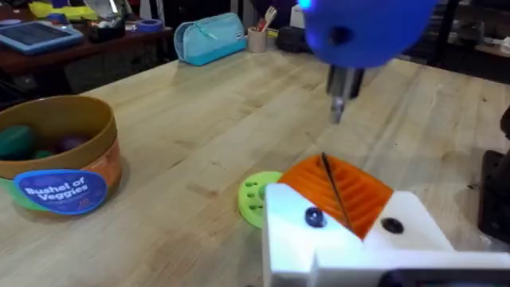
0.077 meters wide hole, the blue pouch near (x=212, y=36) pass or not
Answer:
no
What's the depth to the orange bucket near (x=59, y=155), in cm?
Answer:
around 29.3 centimeters
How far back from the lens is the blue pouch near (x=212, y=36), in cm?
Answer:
around 77.0 centimeters
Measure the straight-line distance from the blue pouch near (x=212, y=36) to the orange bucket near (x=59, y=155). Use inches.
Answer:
around 22.5 inches
